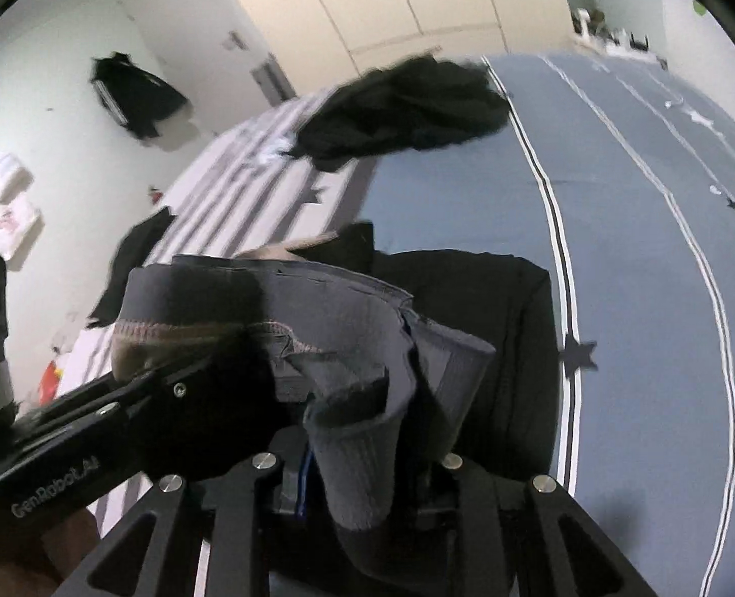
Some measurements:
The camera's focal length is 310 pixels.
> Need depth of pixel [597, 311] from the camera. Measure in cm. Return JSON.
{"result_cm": 22.1}
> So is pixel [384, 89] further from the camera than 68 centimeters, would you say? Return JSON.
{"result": false}
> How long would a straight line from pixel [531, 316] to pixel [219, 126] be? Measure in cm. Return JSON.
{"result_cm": 286.3}
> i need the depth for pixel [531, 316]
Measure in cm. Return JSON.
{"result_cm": 23.6}
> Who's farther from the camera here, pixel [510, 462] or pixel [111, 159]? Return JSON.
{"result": "pixel [111, 159]"}
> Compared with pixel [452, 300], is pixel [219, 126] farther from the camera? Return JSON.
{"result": true}
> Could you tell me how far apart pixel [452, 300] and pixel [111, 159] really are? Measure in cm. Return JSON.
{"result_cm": 260.2}
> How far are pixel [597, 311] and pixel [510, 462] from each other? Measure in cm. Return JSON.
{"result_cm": 15.3}
